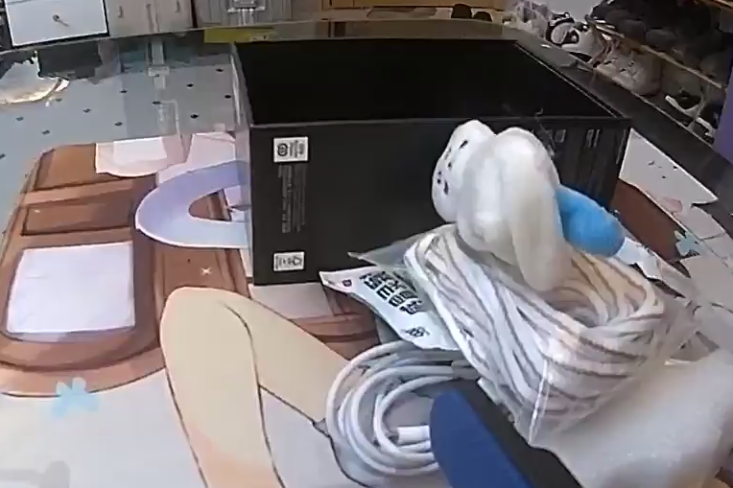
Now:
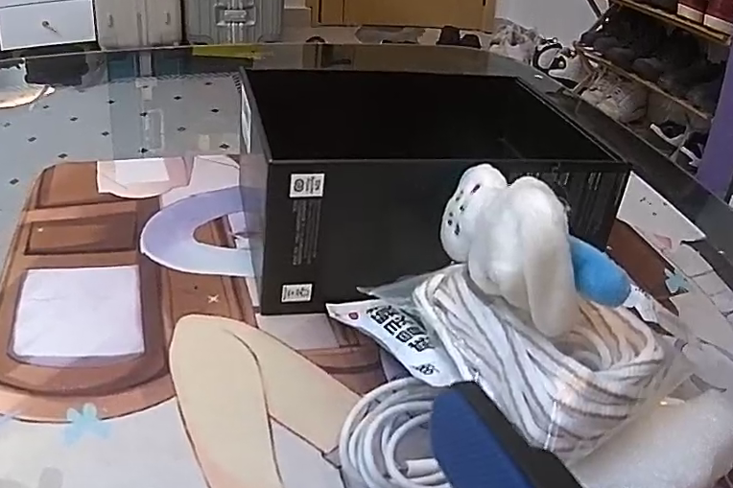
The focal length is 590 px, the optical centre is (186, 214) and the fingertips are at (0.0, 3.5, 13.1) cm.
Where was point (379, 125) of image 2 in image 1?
[373, 92]
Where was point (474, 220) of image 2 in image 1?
[461, 175]
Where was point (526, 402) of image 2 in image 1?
[516, 360]
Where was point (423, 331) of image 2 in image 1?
[415, 294]
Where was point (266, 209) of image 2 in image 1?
[251, 176]
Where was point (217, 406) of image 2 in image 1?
[206, 377]
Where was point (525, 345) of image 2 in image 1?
[515, 302]
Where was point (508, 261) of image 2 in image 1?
[491, 211]
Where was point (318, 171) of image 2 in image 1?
[301, 134]
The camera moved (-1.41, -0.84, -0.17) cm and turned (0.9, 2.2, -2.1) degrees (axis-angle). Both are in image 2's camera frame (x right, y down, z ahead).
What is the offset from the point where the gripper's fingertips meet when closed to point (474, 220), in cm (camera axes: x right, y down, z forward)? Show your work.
Match in image 1: (461, 175)
Lens distortion: too large to triangulate
Estimated depth ≈ 18.3 cm
Right of the camera ≈ 9.7 cm
Down from the camera ≈ 0.2 cm
From the fingertips = (right, down, depth) − fingertips = (9.7, 0.2, 18.3) − (0.0, 3.5, 13.1) = (9.7, -3.3, 5.2) cm
Would closing now pinch that exact spot? no
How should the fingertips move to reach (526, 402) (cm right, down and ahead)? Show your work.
Match in image 1: (516, 360)
Lens distortion: too large to triangulate
Estimated depth ≈ 13.7 cm
Right of the camera ≈ 9.3 cm
Down from the camera ≈ 5.2 cm
From the fingertips = (right, down, depth) − fingertips = (9.3, 5.2, 13.7) − (0.0, 3.5, 13.1) = (9.3, 1.7, 0.6) cm
Would closing now pinch that exact spot? no
